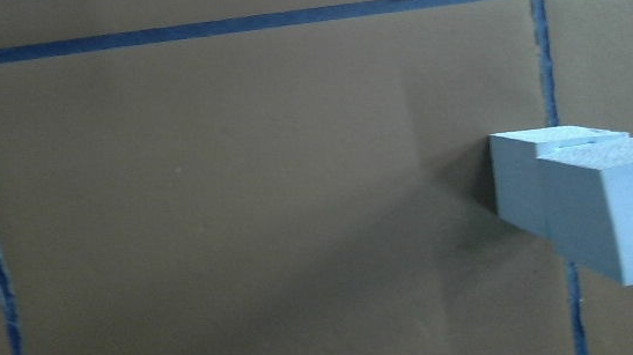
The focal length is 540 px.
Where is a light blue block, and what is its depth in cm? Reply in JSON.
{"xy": [588, 179], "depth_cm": 32.2}
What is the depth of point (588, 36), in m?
0.416
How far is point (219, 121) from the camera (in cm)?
41.3
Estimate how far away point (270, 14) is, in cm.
41.1
